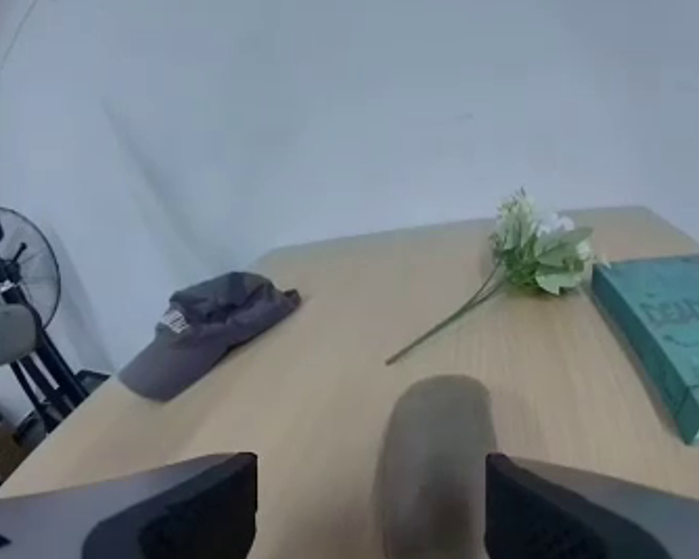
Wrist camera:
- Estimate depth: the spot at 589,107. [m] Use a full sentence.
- The camera's distance to the spot at 589,107 comes out to 0.574 metres.
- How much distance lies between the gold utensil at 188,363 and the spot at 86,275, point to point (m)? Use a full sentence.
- There isn't a gold utensil in this view.
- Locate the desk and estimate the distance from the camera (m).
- 317,327, 0.489 metres
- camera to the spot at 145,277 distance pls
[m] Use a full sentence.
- Seen from the camera, the spot at 145,277 lies at a depth of 1.325 metres.
